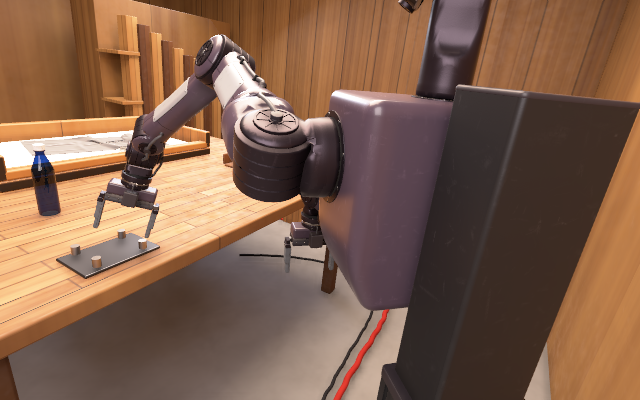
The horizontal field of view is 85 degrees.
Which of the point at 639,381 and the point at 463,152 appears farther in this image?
the point at 639,381

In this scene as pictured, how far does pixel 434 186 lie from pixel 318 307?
1.760 meters

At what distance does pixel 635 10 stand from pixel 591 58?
0.522 meters

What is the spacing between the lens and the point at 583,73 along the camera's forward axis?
272.9 cm

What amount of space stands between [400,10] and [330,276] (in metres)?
2.606

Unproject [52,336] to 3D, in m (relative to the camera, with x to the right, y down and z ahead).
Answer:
(-1.251, 0.638, 1.635)

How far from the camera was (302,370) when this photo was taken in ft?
5.249

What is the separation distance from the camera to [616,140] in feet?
1.026

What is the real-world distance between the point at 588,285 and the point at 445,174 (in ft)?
5.336

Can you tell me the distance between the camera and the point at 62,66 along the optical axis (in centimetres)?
355.4

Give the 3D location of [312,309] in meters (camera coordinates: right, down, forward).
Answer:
(-0.043, 0.631, 2.016)

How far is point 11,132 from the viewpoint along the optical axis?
5.359 ft

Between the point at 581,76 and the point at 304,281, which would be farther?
the point at 581,76

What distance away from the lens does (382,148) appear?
371mm

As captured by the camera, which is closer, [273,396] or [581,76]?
[273,396]

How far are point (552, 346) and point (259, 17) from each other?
409.5 cm

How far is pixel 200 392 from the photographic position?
4.727 feet

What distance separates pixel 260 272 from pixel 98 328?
3.056 ft

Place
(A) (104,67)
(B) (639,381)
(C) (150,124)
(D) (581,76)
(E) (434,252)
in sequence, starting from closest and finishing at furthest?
(E) (434,252) → (C) (150,124) → (B) (639,381) → (D) (581,76) → (A) (104,67)

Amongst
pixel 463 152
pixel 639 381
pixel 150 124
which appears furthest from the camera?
pixel 639 381

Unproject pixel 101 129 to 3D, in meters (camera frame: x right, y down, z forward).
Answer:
(-1.239, -0.400, 1.983)

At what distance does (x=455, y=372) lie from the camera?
1.219 ft

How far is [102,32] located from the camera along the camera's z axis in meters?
2.927
